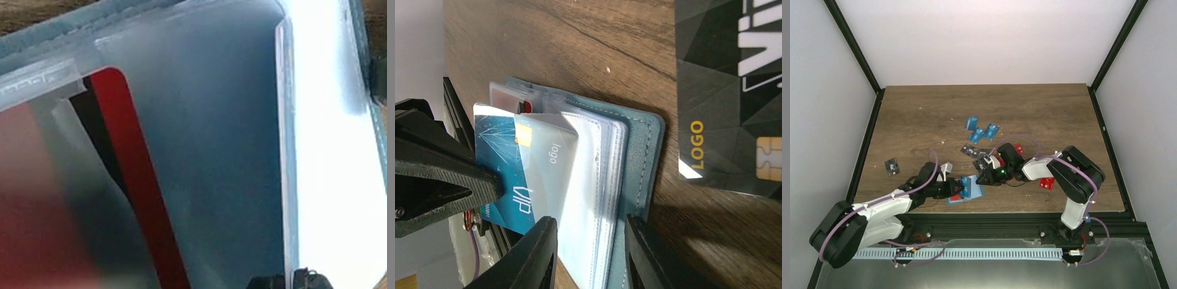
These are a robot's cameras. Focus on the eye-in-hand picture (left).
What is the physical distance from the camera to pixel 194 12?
10.9 cm

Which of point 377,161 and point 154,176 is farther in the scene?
point 377,161

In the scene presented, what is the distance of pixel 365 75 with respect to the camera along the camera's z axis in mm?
148

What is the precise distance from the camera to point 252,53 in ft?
0.387

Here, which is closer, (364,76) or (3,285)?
(3,285)

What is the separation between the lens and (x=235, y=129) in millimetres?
116

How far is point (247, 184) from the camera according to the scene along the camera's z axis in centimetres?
11.9

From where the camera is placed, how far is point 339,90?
0.455 ft

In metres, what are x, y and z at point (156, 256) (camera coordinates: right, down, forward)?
(-0.007, 0.021, 0.106)

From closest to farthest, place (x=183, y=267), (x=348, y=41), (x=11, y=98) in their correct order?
1. (x=11, y=98)
2. (x=183, y=267)
3. (x=348, y=41)

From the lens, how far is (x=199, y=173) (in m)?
0.111

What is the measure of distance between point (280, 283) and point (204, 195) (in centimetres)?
2.9

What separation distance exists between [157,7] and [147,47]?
11mm

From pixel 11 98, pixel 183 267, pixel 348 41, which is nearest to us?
pixel 11 98

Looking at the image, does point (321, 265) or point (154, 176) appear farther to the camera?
point (321, 265)

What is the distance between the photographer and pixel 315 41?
0.428 feet

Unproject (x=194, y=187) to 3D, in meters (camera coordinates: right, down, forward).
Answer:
(0.001, 0.008, 0.110)

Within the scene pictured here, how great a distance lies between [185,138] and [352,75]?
5.9 centimetres

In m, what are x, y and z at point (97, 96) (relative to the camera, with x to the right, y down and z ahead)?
(-0.016, -0.008, 0.094)

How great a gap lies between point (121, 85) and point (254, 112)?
0.034m

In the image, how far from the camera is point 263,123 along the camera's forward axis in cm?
12.1
